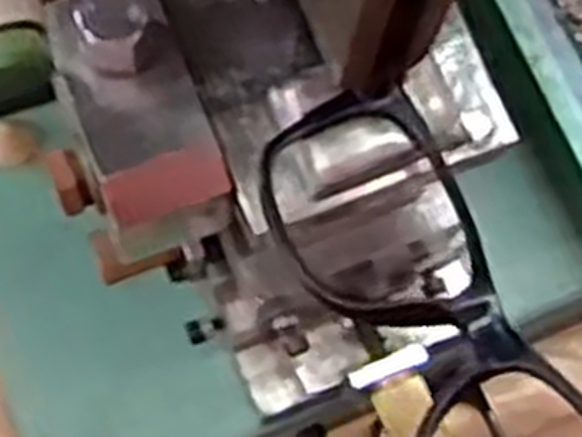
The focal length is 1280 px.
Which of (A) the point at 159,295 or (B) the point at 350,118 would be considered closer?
(B) the point at 350,118

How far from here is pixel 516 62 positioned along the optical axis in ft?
1.500

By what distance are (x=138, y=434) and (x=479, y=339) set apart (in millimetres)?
168

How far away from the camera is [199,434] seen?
0.426 m

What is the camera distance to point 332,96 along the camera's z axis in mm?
314

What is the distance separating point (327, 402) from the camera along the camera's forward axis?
0.425 meters

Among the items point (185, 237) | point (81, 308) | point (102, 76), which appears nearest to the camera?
point (102, 76)

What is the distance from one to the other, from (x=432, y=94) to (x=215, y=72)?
5.5 cm

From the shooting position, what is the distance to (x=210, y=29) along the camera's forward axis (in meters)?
0.329

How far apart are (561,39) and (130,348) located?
186 millimetres

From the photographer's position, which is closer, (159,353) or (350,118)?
(350,118)

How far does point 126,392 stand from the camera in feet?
1.410

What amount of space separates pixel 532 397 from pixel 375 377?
101mm

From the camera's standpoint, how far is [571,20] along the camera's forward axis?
461mm

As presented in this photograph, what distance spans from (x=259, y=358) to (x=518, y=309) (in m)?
0.096

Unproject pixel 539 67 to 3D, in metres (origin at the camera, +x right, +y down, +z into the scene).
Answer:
(0.087, -0.053, 0.453)

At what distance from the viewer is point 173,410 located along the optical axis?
42.7 cm

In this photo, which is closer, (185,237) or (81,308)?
(185,237)

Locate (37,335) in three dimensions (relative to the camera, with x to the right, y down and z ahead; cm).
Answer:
(-8.7, 4.0, 43.5)

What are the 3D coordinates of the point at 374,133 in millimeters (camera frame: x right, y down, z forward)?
(20, -21, 317)

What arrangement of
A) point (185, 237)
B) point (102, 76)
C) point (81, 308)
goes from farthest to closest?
point (81, 308), point (185, 237), point (102, 76)

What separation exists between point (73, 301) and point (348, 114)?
15.7 centimetres

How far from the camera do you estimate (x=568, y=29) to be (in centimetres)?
46.0
